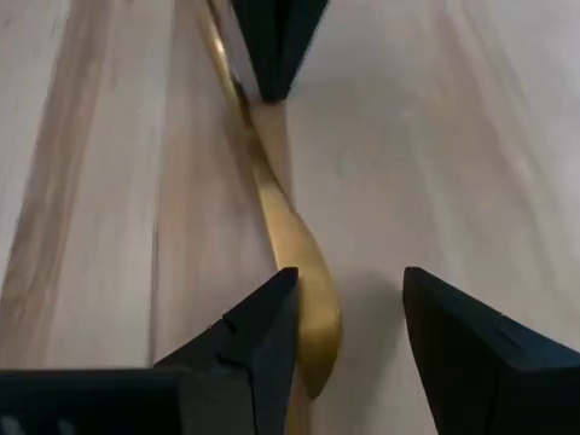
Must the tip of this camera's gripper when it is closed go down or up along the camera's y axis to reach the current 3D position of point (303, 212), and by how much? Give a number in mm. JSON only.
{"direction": "up", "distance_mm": 20}

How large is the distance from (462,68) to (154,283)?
134mm

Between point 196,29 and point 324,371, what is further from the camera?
point 196,29

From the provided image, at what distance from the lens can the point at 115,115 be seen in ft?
0.479

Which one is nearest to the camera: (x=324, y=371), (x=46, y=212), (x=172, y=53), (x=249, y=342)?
(x=249, y=342)

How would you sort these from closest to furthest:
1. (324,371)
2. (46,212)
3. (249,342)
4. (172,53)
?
(249,342), (324,371), (46,212), (172,53)

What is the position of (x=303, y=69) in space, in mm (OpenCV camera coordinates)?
(6, -57, 150)

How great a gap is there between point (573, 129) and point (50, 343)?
0.182 meters

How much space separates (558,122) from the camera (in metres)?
0.134

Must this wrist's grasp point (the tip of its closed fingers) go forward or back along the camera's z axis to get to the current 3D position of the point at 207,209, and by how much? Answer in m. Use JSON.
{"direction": "forward", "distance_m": 0.020}

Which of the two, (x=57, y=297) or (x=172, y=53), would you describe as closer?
(x=57, y=297)

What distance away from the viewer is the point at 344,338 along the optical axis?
109mm

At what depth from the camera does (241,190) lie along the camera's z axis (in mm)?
130

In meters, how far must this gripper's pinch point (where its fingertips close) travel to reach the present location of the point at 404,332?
0.020

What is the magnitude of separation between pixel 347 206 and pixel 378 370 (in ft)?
0.164

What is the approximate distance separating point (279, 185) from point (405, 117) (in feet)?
0.171

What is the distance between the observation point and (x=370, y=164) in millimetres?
131

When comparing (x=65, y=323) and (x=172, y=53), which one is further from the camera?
(x=172, y=53)

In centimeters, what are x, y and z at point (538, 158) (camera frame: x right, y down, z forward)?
(8.5, -2.0, 12.9)

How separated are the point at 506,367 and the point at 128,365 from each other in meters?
0.095

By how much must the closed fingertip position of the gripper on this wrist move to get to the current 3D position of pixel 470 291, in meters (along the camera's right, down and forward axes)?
(0.036, 0.003, 0.004)

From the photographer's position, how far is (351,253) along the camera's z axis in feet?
0.391

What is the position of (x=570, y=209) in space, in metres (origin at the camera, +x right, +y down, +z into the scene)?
(0.091, -0.003, 0.120)

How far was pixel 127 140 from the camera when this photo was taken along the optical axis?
14.1cm

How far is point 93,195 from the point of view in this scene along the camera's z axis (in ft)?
0.436

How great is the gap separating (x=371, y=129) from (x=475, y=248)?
0.174ft

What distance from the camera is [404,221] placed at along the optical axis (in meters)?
0.122
